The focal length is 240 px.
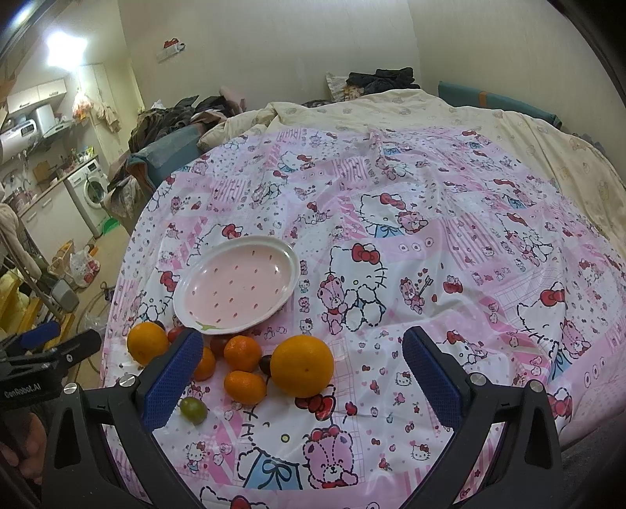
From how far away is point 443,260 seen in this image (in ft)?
0.992

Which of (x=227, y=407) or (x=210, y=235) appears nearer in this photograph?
(x=227, y=407)

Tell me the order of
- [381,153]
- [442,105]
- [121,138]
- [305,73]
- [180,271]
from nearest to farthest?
[180,271], [381,153], [442,105], [305,73], [121,138]

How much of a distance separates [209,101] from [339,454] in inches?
61.93

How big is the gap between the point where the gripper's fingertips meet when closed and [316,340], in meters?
0.108

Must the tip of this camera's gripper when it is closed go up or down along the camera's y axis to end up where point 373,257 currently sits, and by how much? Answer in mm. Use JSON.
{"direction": "up", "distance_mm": 41}

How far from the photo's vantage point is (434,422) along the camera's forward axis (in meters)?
0.165

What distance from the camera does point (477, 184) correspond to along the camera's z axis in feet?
1.362

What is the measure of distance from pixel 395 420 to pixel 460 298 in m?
0.173

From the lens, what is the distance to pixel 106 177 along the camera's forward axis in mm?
2022

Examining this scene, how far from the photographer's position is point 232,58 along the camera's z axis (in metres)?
1.121

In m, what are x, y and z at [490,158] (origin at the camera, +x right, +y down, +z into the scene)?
(0.557, -0.305, 0.512)

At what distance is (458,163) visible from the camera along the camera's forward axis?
0.500m

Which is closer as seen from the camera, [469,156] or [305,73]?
[469,156]

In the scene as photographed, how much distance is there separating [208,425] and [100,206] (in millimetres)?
2929

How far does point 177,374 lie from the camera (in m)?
0.079

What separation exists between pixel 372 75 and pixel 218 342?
5.693ft

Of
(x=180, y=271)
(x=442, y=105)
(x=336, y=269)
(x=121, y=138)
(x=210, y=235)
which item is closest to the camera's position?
(x=336, y=269)

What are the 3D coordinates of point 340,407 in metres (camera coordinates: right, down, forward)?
(0.034, 0.136, 0.192)

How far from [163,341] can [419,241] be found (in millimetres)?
393

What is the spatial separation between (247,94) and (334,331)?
5.317 ft

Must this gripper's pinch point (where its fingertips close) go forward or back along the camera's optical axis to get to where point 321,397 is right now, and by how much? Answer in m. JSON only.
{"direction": "forward", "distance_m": 0.082}

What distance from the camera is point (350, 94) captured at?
1.256 meters

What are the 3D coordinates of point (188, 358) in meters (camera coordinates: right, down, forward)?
(-0.050, 0.042, 0.091)

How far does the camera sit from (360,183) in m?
0.507

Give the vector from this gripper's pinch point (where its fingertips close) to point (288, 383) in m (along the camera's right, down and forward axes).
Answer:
(-0.015, 0.079, 0.076)

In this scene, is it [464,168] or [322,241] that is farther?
[464,168]
